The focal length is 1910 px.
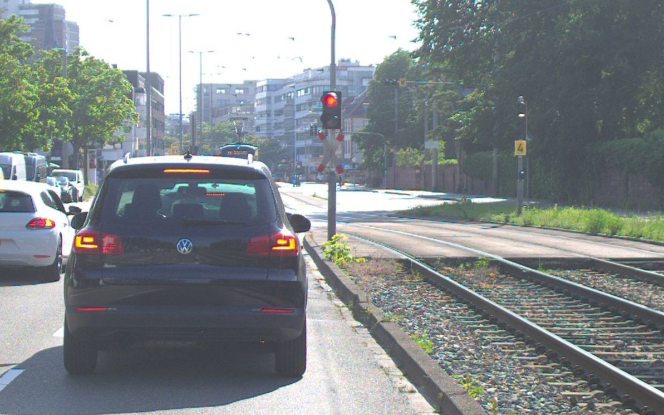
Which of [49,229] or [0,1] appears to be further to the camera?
[0,1]

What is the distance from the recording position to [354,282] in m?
25.9

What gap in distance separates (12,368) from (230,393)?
2275 millimetres

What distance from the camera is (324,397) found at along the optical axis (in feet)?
42.6

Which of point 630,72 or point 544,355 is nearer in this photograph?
point 544,355

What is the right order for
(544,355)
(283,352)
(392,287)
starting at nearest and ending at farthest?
(283,352), (544,355), (392,287)

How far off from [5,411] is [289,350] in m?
2.87

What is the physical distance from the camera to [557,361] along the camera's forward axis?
52.2 ft

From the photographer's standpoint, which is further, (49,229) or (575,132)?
(575,132)

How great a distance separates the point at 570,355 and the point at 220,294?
12.5 feet

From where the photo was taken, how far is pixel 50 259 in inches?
1012

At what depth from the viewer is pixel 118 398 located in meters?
12.6

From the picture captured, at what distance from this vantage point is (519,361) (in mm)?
15830

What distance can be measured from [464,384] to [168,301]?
2.17 m

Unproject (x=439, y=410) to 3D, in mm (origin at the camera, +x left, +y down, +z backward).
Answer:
(-709, 1323, -12567)

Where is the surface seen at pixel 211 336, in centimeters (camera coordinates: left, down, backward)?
(86, 91, -1360)

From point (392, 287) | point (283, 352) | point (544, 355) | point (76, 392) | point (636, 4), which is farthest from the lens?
point (636, 4)

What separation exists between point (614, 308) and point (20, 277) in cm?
843

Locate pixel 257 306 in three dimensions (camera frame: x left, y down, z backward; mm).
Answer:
(527, 693, -13457)

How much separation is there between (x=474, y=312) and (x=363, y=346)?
4239 mm

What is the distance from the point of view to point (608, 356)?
16.5 meters

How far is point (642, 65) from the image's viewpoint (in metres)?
73.5

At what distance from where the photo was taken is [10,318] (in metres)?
19.0
